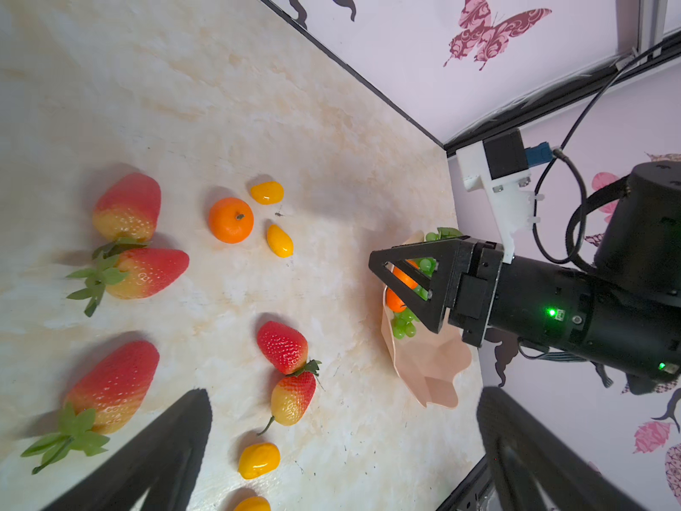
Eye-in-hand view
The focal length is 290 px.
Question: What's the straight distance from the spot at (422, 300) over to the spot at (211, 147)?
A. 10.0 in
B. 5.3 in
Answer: A

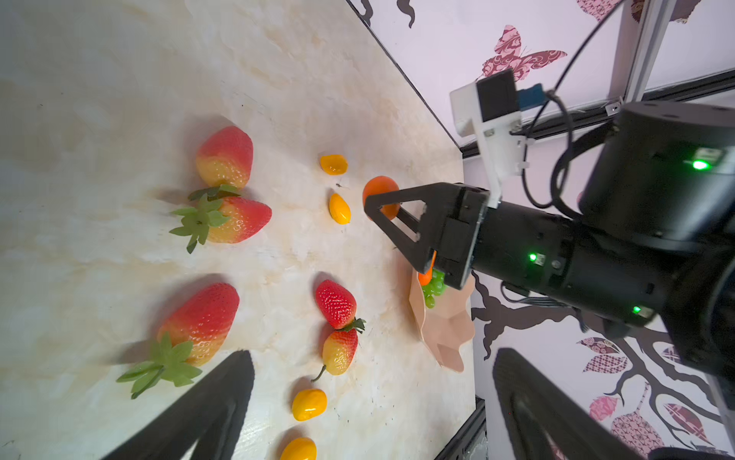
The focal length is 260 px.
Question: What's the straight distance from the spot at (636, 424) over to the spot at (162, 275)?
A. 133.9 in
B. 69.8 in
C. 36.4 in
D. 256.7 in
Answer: C

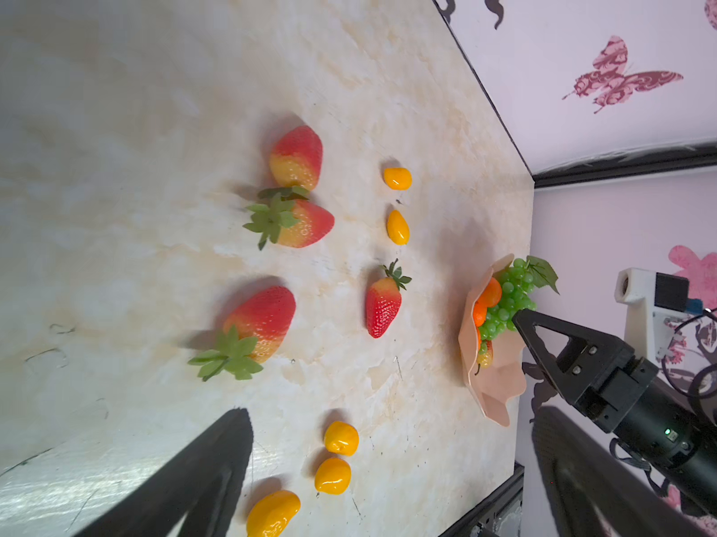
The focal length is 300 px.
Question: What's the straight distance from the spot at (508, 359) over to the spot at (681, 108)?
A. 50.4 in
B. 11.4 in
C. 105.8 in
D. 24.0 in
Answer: D

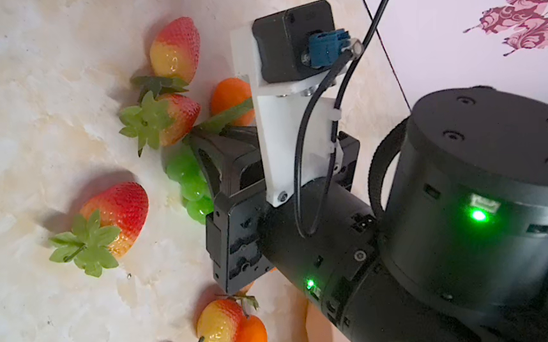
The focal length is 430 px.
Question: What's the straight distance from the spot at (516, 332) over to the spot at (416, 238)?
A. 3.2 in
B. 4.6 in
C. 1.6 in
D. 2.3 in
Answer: C

